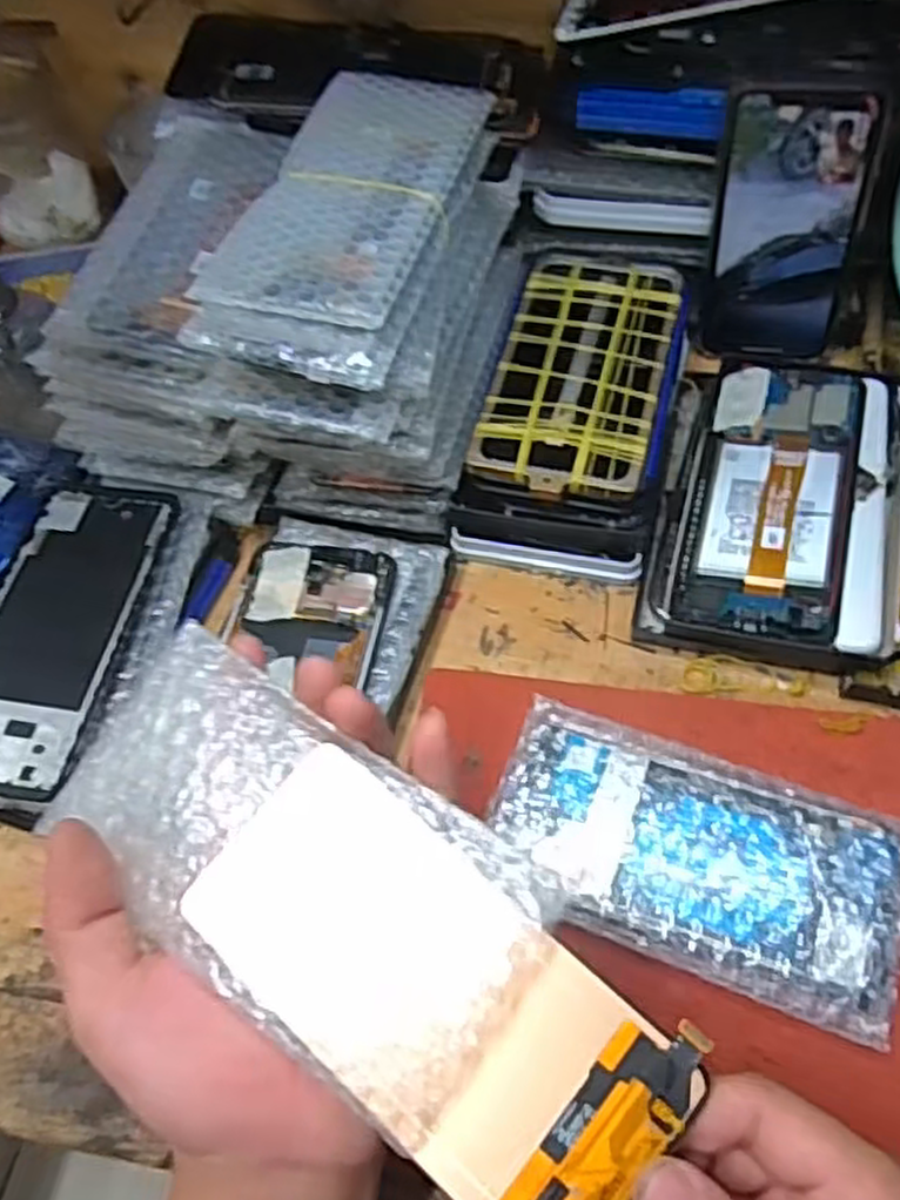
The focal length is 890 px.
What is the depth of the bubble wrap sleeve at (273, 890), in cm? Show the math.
Edge pixels: (110, 711), (495, 1019)
Real span across the line of sight ≈ 15.6 cm
Span in pixels = √((495 - 110)² + (1019 - 711)²) = 493 px
Distance from the camera = focal length × real span / span in pixels = 890 × 15.6 / 493 = 28.2 cm
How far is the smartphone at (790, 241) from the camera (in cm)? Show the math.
Edge pixels: (815, 89), (770, 362)
Real span across the line of sight ≈ 14.5 cm
Span in pixels = √((815 - 770)² + (362 - 89)²) = 277 px
Distance from the camera = focal length × real span / span in pixels = 890 × 14.5 / 277 = 46.6 cm
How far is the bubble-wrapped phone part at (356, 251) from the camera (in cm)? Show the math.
Edge pixels: (408, 79), (273, 367)
Real span across the line of sight ≈ 14.4 cm
Span in pixels = √((408 - 273)² + (367 - 79)²) = 318 px
Distance from the camera = focal length × real span / span in pixels = 890 × 14.4 / 318 = 40.3 cm
